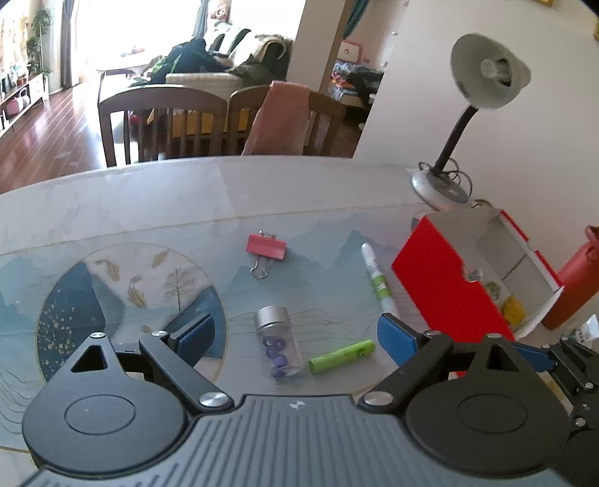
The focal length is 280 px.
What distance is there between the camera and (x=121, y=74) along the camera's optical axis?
206.7cm

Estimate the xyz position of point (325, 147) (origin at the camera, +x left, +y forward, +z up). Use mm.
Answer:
(-115, 1059, 405)

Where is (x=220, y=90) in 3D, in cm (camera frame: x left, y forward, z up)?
(46.7, 147.5, 97.3)

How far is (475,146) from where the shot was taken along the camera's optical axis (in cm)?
67.7

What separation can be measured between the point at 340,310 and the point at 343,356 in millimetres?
68

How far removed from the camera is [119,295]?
0.28 m

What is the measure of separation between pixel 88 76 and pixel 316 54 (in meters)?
3.81

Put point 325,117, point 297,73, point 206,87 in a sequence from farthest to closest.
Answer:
point 297,73
point 206,87
point 325,117

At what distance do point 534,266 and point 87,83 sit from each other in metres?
5.11

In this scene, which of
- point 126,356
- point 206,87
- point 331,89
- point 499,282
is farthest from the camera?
point 331,89

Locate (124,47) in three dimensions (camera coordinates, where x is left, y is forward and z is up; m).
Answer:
(2.505, 2.682, 2.941)

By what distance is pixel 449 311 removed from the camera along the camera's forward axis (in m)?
0.31

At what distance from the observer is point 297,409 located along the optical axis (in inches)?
2.24

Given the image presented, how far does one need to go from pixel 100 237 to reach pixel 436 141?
3.127 ft

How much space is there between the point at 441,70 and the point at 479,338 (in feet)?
2.85

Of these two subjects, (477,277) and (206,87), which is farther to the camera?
(206,87)

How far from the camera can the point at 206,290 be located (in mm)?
311

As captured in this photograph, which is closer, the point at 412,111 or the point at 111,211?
the point at 111,211

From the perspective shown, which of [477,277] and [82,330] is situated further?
[477,277]

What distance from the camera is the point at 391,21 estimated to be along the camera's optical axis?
10.616 feet

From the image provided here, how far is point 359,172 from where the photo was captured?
0.59 meters

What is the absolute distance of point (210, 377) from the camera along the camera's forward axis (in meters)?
0.24

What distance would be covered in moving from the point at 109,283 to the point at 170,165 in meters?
0.27
